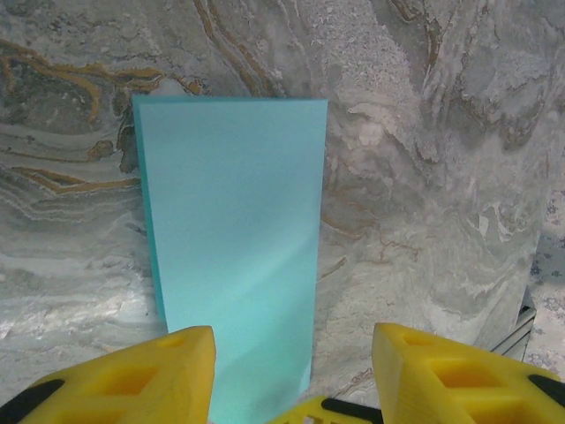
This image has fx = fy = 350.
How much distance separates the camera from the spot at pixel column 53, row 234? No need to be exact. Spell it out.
Thirteen centimetres
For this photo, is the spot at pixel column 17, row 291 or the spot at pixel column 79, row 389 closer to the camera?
The spot at pixel column 79, row 389
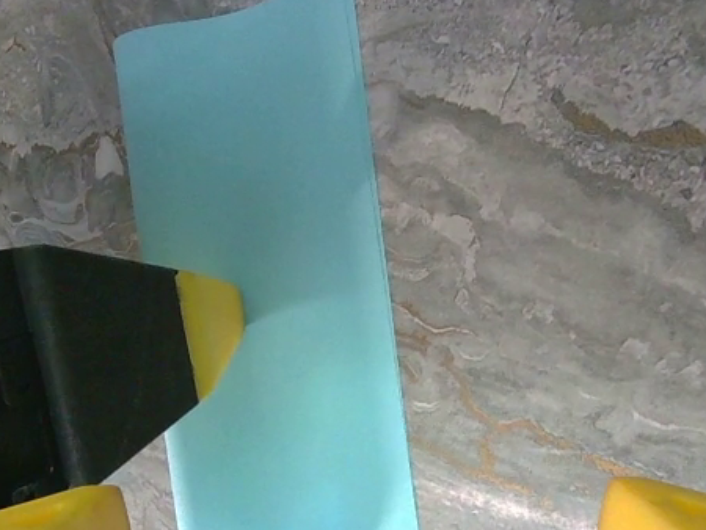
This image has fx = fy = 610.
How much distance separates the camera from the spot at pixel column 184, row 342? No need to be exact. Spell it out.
Sixteen centimetres
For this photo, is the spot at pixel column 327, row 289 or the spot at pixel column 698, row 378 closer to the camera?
The spot at pixel column 698, row 378
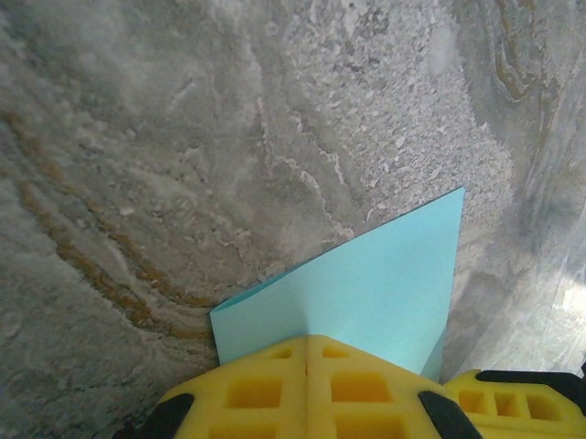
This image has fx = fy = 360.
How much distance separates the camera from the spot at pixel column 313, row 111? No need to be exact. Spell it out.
Seven centimetres
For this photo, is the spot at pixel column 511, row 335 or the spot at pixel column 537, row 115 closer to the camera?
The spot at pixel column 537, row 115
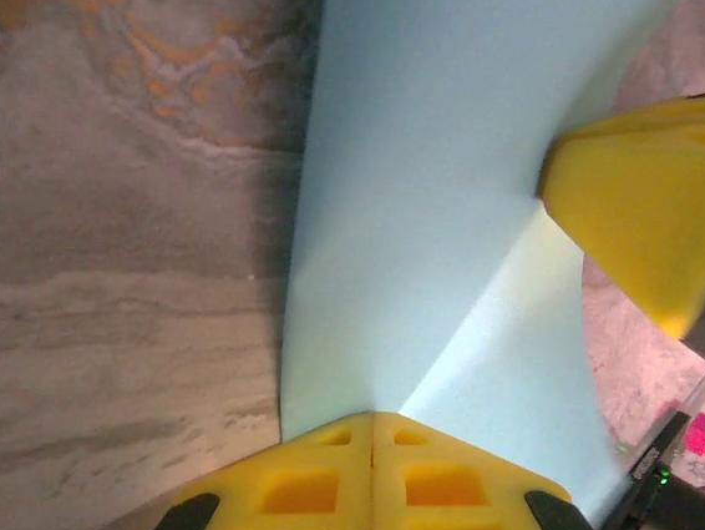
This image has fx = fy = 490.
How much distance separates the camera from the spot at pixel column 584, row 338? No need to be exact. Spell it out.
Seventeen centimetres
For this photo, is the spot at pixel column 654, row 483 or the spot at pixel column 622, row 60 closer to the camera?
The spot at pixel column 622, row 60
